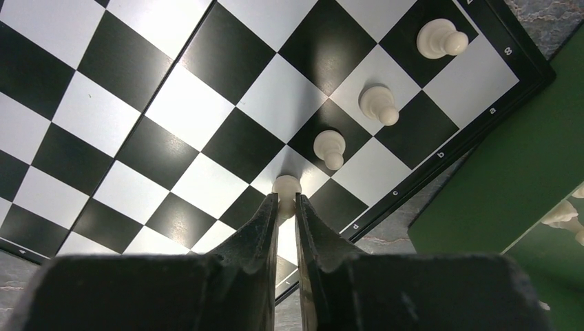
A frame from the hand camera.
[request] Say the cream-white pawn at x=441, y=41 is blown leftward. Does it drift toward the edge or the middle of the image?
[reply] the middle
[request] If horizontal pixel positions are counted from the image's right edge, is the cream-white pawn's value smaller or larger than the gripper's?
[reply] smaller
